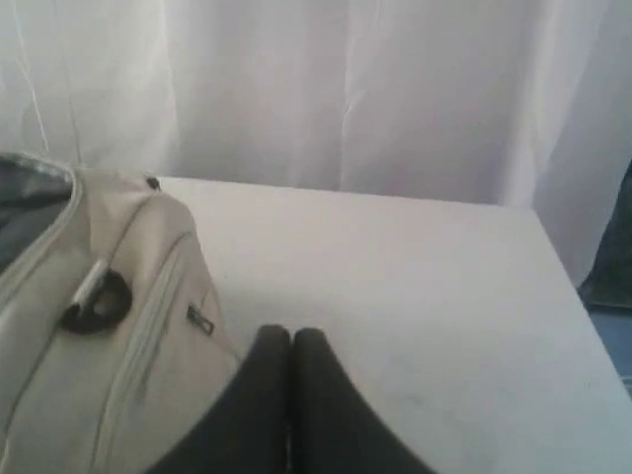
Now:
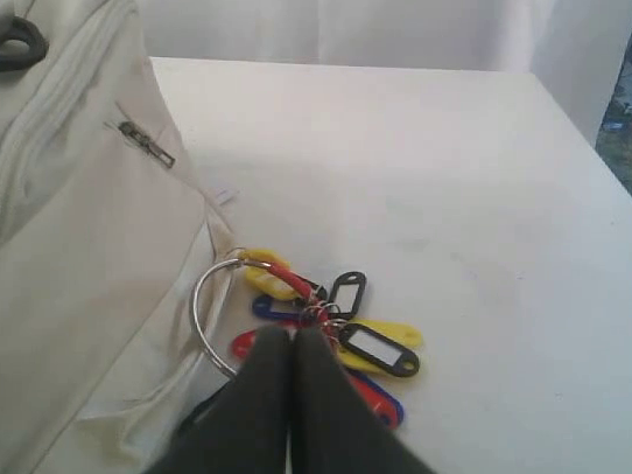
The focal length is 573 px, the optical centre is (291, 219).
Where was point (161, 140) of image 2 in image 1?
[204, 308]
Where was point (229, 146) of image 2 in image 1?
[257, 284]
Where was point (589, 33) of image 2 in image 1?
[586, 172]
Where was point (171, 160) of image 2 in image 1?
[211, 326]
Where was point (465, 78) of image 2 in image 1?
[471, 213]
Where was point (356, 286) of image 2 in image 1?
hidden
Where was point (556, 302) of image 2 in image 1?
[530, 472]
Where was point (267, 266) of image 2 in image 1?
hidden
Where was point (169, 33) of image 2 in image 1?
[209, 152]
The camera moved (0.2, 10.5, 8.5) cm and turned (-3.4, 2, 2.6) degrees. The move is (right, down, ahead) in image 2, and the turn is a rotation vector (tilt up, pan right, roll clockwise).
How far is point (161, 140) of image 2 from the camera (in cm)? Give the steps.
Same point in image 1: (204, 308)
Lens distortion: small
Corrected for the turn = (204, 308) rotated by (3.4, -2, -2.6) degrees = (188, 278)
Disparity in y = 278 - 140 = 138 px
Pixels from centre = 278 - 219 = 59 px
Depth = (focal length · move down - pixels from centre · move ahead) / disparity = (573 · 10.5 - 59 · 8.5) / 138 = (6016.5 - 501.5) / 138 = 5515 / 138 = 40.0 cm
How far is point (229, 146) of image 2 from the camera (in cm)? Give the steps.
Same point in image 1: (257, 284)
Lens distortion: small
Corrected for the turn = (257, 284) rotated by (3.4, -2, -2.6) degrees = (239, 252)
Disparity in y = 252 - 146 = 106 px
Pixels from centre = 252 - 219 = 33 px
Depth = (focal length · move down - pixels from centre · move ahead) / disparity = (573 · 10.5 - 33 · 8.5) / 106 = (6016.5 - 280.5) / 106 = 5736 / 106 = 54.1 cm
